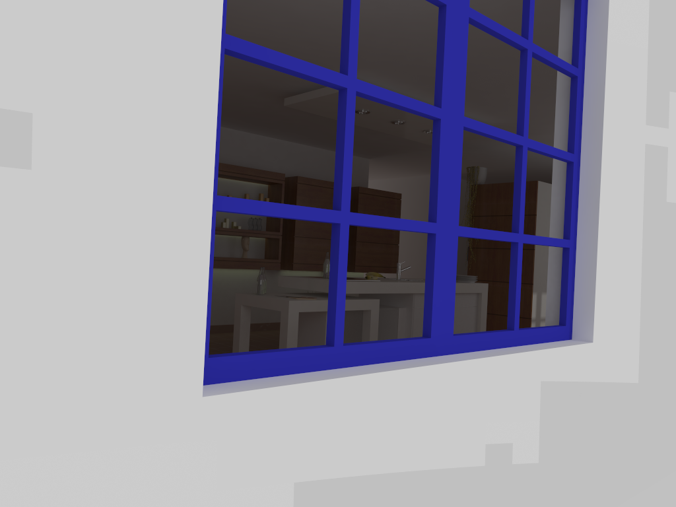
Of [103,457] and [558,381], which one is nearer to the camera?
[103,457]

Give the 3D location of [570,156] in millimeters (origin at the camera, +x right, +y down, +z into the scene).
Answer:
(905, -379, 2277)

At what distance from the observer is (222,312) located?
7.15 metres

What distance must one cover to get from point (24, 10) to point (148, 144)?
267mm

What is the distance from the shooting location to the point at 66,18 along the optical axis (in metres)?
0.93

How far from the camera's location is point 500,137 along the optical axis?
6.35 ft

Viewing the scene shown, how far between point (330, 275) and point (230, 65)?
3.72 metres

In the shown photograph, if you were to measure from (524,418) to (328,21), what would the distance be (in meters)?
2.81

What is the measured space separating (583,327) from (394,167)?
7362mm

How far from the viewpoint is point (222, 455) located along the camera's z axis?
3.76ft

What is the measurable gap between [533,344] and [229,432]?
1.32 m

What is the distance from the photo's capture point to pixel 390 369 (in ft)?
4.90

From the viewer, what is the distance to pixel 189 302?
1.09 m

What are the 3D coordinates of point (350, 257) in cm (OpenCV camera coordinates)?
(17, 6, 823)

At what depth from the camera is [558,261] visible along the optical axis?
238 centimetres

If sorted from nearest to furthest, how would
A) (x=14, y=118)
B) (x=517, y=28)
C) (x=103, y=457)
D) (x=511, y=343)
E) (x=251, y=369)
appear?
(x=14, y=118), (x=103, y=457), (x=251, y=369), (x=511, y=343), (x=517, y=28)

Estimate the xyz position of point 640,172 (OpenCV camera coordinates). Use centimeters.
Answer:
(131, -35, 254)

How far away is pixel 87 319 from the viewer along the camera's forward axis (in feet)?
3.16

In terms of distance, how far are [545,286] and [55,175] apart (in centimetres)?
674

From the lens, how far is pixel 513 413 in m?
1.88

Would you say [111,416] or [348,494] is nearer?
[111,416]

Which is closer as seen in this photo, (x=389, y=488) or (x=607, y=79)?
(x=389, y=488)

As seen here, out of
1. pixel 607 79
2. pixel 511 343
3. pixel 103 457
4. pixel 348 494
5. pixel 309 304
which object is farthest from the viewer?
pixel 309 304
